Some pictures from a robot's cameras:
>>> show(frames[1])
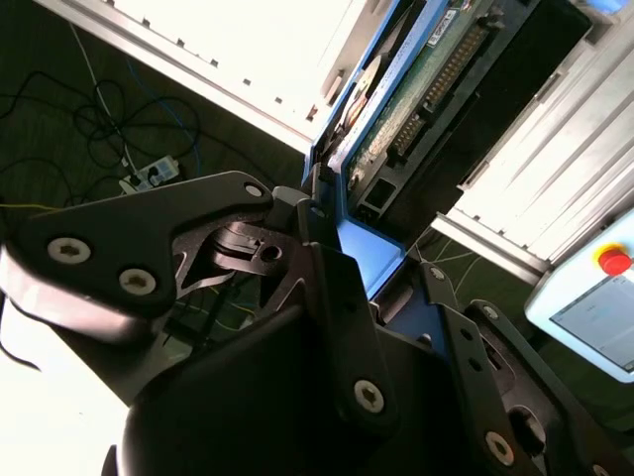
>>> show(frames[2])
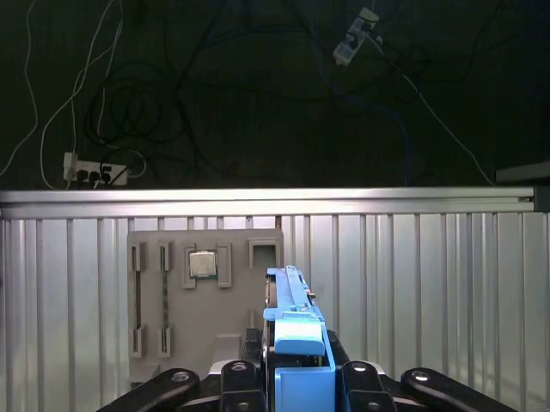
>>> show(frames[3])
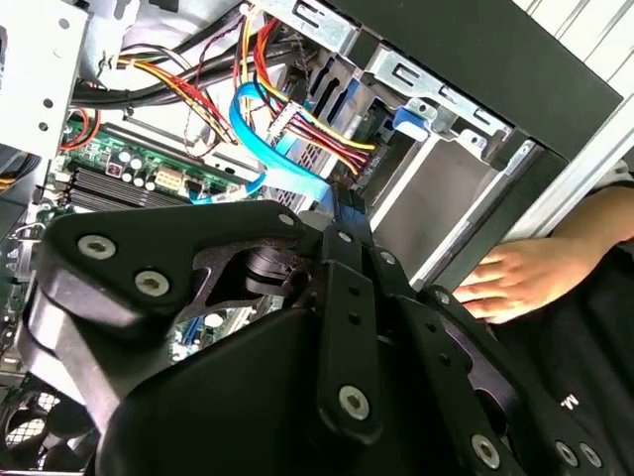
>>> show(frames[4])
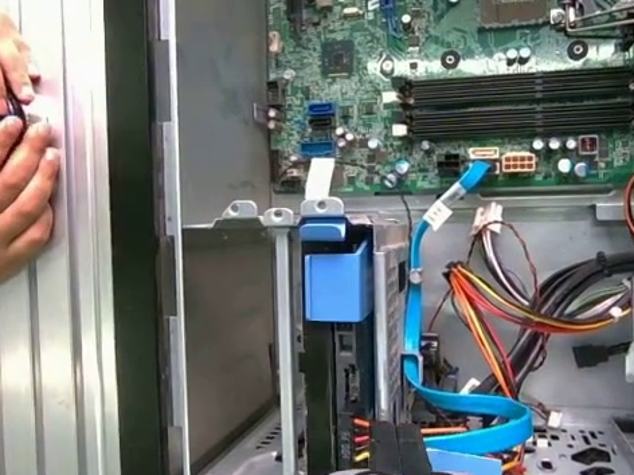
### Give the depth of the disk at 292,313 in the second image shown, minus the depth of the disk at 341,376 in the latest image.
-73 mm.

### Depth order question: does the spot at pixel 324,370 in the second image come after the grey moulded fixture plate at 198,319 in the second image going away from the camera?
No.

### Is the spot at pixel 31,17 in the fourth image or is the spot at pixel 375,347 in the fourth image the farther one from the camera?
The spot at pixel 31,17 in the fourth image.

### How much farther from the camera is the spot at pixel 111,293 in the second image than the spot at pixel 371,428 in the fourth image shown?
295 mm.

